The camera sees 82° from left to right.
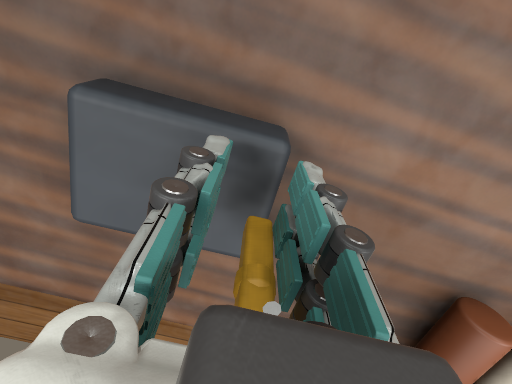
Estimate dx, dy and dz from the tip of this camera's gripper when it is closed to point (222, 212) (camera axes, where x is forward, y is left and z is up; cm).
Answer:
(5.4, 2.2, -0.7)

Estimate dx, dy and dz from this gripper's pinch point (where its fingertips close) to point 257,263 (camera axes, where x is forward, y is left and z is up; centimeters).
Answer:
(-0.7, -0.2, -2.8)

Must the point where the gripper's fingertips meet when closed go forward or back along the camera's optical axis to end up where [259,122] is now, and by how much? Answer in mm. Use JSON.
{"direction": "forward", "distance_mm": 56}

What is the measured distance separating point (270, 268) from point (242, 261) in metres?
0.014

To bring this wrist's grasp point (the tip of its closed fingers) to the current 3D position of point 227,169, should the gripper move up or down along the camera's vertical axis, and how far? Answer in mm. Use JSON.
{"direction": "up", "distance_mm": 21}

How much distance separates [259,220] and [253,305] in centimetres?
6.3

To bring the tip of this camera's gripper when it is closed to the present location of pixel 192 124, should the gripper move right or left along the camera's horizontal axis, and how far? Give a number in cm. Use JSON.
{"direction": "left", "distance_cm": 3.7}

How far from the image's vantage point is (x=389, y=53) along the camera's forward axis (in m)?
0.196

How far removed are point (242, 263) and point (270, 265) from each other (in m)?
0.014

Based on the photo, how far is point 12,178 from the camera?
0.811ft

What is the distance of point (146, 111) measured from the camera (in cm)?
17.4

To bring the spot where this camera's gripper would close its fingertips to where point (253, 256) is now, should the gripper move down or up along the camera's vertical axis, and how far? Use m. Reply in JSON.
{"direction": "down", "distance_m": 0.025}

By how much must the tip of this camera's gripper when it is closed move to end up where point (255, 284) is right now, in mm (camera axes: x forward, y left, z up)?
(-19, -1, -34)

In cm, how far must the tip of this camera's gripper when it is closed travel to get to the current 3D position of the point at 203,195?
5.2

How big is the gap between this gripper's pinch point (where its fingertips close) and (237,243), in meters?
0.074

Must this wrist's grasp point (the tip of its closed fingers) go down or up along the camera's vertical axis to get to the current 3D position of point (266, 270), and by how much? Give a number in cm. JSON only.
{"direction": "down", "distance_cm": 3.0}

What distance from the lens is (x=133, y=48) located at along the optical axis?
0.652 ft

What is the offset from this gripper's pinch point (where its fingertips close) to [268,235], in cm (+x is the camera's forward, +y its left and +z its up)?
(1.5, -0.9, -1.7)

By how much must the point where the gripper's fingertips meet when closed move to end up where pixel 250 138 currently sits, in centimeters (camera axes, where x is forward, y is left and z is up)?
(3.1, 0.2, 4.0)

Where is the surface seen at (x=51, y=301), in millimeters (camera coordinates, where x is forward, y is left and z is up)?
(1436, 998, -534)
